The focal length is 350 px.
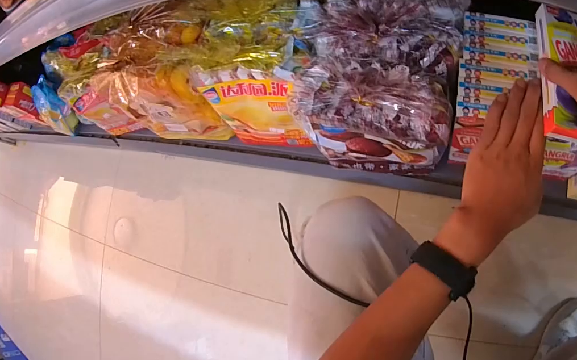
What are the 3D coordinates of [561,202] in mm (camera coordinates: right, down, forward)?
(390, 26, 393)

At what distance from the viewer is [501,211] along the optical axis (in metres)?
0.27

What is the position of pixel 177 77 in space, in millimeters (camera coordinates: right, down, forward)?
(-163, -143, 466)

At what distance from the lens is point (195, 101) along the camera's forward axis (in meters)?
0.52

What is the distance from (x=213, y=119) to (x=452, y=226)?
414mm

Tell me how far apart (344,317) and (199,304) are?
545mm

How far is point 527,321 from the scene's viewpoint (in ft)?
1.69

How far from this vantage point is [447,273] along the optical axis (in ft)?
0.89

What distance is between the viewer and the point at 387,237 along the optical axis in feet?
1.35

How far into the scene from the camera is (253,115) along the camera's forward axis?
1.548 feet

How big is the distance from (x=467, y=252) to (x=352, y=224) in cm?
16.6

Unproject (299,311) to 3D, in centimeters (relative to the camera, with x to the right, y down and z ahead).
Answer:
(0.9, 15.2, 39.1)

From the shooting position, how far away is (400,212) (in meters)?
0.67

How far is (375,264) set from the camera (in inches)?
15.23

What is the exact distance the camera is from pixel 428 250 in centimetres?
29.2

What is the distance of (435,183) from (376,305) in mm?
264
